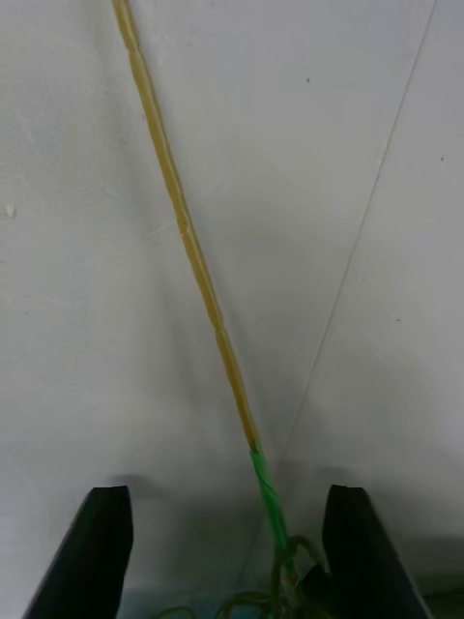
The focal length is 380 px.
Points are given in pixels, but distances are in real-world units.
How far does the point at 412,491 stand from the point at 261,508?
0.166ft

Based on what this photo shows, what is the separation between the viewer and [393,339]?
99 mm

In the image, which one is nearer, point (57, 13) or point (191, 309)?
point (57, 13)

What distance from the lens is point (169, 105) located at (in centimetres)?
7.3

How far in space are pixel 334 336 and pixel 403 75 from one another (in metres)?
0.058

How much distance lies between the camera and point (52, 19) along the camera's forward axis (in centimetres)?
6.6

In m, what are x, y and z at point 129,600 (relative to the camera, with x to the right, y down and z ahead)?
(-0.036, 0.104, 0.134)

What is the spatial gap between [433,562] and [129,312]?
5.79 inches

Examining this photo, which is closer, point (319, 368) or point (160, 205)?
point (160, 205)

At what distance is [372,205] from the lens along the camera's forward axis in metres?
0.084

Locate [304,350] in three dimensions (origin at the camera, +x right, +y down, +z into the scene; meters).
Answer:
(0.019, 0.011, 0.098)

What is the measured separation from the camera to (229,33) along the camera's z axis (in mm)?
69

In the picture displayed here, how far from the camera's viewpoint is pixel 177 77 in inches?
2.80

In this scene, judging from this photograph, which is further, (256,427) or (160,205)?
(256,427)

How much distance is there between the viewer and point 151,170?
0.077m

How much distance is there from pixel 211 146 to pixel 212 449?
0.080 metres

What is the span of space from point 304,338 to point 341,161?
0.139 feet

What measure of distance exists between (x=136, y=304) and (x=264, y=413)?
4.6 centimetres

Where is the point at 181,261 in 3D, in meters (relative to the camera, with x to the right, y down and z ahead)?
(-0.011, -0.011, 0.086)

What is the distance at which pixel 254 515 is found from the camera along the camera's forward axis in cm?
12.2

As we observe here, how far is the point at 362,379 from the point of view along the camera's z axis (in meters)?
0.104
